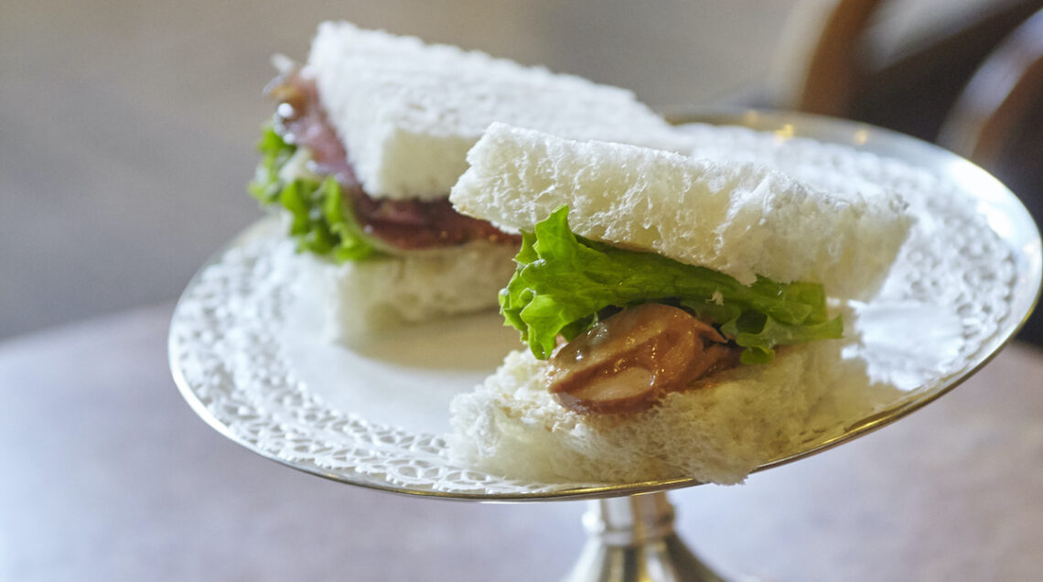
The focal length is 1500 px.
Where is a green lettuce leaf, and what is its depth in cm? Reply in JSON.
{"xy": [640, 278], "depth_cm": 26.4}
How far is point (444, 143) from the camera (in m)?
0.358
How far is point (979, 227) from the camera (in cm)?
32.3
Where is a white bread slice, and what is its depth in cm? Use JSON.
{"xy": [684, 208], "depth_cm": 25.9}
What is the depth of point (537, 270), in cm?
26.2
